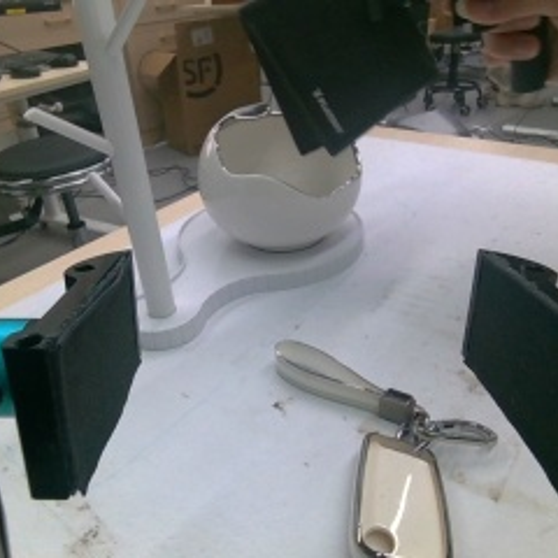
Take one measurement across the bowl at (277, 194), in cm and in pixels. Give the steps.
True size: about 12.5 cm
Opposite edges: (202, 153), (350, 214)
Apparent size = sqrt((350 - 202)^2 + (214 - 153)^2) = 160 px
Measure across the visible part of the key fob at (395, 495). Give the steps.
True size: about 3.8 cm
Opposite edges: (356, 495), (442, 495)
Apparent size = 442 - 356 = 86 px
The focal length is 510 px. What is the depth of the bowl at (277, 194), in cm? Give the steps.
Distance from the camera = focal length * true size / apparent size = 510 * 12.5 / 160 = 39.8 cm
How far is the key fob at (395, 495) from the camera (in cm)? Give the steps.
Distance from the camera = focal length * true size / apparent size = 510 * 3.8 / 86 = 22.5 cm
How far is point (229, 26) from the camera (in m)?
2.533
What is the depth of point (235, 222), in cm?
39.0
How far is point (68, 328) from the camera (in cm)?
7.4
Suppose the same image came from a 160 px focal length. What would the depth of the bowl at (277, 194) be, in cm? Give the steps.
Distance from the camera = focal length * true size / apparent size = 160 * 12.5 / 160 = 12.5 cm
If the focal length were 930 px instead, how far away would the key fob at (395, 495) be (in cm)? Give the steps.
Distance from the camera = focal length * true size / apparent size = 930 * 3.8 / 86 = 41.1 cm
